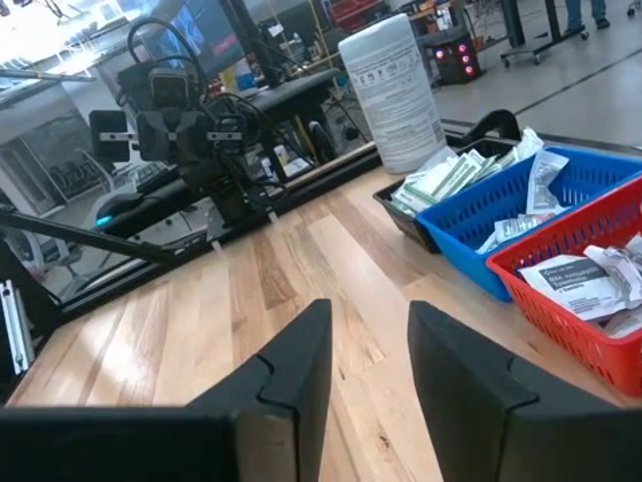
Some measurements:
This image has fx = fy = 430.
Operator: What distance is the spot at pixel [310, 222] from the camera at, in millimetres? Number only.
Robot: 667
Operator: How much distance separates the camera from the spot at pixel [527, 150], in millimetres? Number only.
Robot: 423
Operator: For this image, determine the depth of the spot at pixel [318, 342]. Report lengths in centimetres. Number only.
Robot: 8.0
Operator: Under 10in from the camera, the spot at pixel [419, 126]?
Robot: No.
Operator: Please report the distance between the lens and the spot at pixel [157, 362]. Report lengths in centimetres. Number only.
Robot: 48.9
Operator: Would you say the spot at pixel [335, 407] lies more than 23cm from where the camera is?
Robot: Yes.
